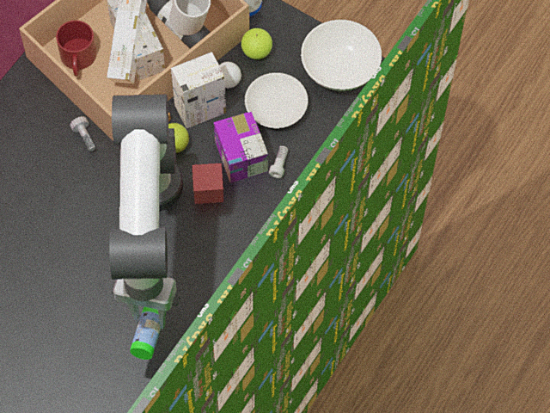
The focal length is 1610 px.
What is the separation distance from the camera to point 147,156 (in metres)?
2.99

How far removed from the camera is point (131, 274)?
295.3 centimetres

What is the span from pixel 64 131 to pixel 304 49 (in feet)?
1.82

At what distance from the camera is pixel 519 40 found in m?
4.63

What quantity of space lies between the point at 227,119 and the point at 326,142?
1.925 feet

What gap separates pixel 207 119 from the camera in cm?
352.6

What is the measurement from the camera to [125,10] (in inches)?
137.86

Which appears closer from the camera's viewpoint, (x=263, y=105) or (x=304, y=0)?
(x=263, y=105)

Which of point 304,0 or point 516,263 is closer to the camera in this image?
point 516,263

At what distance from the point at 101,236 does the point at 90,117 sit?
28.3 cm

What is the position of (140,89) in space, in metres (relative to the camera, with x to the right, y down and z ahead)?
(-0.297, -0.259, 3.560)

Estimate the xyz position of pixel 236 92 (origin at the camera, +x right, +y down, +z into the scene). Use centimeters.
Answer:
(-8.4, -25.1, 356.1)

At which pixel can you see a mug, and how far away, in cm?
(76,45), 360.3 cm

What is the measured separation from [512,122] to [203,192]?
4.600 feet

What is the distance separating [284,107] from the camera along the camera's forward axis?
354.0cm

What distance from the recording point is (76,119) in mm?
3486

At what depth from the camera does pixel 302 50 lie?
3542 millimetres

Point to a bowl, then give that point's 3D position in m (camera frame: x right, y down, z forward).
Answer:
(341, 54), at (0.149, -0.338, 3.600)

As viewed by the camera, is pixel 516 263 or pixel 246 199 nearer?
pixel 246 199
